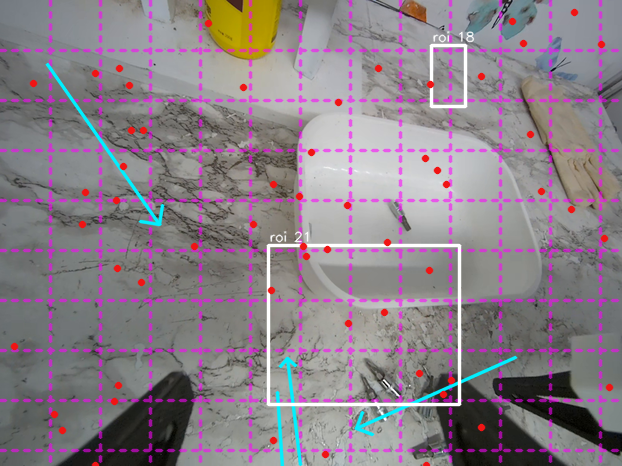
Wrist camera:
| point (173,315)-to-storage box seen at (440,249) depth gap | 10 centimeters |
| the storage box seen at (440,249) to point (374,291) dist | 10 centimeters |
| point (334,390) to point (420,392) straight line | 9 centimeters |
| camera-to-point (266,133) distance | 28 centimeters |
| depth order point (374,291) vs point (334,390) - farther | point (374,291) |
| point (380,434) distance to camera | 22 centimeters |
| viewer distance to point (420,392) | 24 centimeters |
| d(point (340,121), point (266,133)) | 9 centimeters |
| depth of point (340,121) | 24 centimeters |
